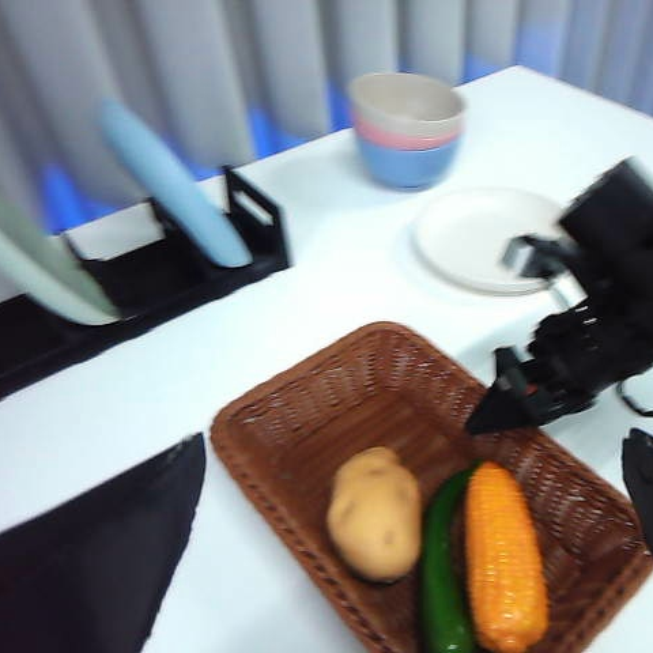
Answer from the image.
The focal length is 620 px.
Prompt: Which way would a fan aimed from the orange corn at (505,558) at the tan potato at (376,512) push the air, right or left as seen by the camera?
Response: Left.

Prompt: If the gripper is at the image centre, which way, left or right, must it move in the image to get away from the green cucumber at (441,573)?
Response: Left.

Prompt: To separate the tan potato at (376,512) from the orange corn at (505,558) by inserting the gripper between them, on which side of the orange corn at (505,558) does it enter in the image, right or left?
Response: Left.

